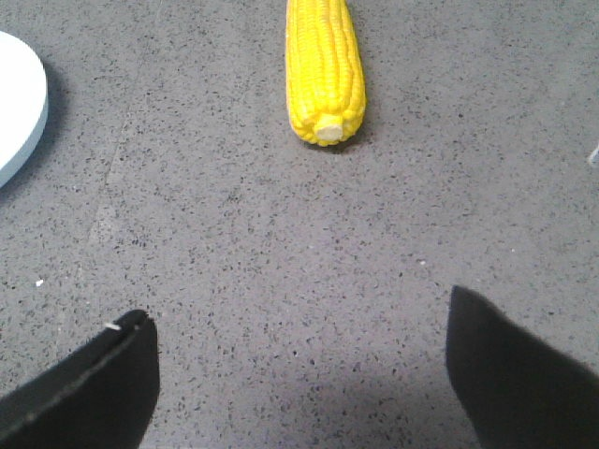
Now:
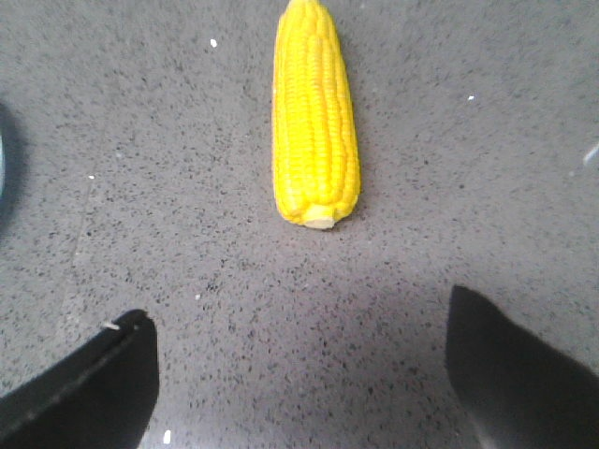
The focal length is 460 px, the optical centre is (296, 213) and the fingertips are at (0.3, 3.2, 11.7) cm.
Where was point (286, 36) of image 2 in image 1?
out of view
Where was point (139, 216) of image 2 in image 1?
[167, 144]
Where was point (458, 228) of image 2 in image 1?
[458, 148]
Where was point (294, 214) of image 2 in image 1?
[306, 124]
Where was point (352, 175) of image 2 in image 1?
[358, 86]
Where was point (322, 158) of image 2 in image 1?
[330, 72]
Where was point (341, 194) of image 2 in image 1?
[348, 100]
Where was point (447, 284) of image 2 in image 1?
[451, 193]
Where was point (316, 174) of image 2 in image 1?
[325, 84]
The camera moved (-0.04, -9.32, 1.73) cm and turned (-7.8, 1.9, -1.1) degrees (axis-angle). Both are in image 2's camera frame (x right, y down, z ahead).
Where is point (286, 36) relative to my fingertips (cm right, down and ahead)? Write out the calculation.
In image 1: out of view, so can't triangulate
Estimated depth ≈ 29.9 cm
Right of the camera = (x - centre x) · depth / focal length = (286 - 296) · 29.9 / 460 = -0.7 cm
Down from the camera = (y - centre y) · depth / focal length = (36 - 213) · 29.9 / 460 = -11.5 cm
Offset = (right, down, depth) - fingertips = (-0.7, -11.5, 29.9) - (0.3, 3.2, 11.7) = (-1.0, -14.7, 18.2) cm
If I closed now, would that point be between the fingertips? no
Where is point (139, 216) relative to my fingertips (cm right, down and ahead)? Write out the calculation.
In image 1: (167, 144)
Lens distortion: small
Corrected for the turn = (167, 144) rotated by (7.8, -1.9, 1.1) degrees = (148, 74)
Parallax in y = 74 - 216 = -142 px
Pixels from centre = 74 - 213 = -139 px
Depth = (focal length · move down - pixels from centre · move ahead) / parallax = (460 · (-9.32) - (-139) · 1.73) / (-142) = (-4287.2 - (-240.47)) / (-142) = -4046.73 / (-142) = 28.5 cm
Right of the camera = (x - centre x) · depth / focal length = (139 - 296) · 28.5 / 460 = -9.7 cm
Down from the camera = (y - centre y) · depth / focal length = (216 - 213) · 28.5 / 460 = 0.2 cm
Offset = (right, down, depth) - fingertips = (-9.7, 0.2, 28.5) - (0.3, 3.2, 11.7) = (-10.0, -3.0, 16.8) cm
If I closed now, would that point be between the fingertips? no
